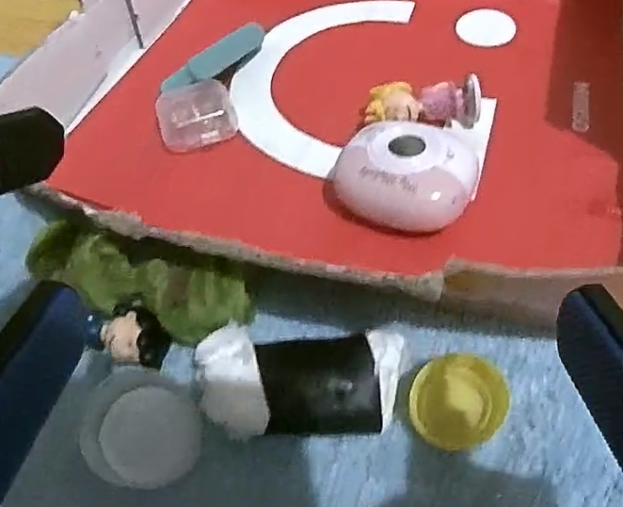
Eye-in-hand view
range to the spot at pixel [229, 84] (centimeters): 28.1
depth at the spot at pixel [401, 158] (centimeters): 20.4
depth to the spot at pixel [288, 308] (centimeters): 21.0
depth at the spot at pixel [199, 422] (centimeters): 18.7
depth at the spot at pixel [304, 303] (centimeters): 21.0
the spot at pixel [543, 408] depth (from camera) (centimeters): 17.6
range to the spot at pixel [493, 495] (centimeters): 16.3
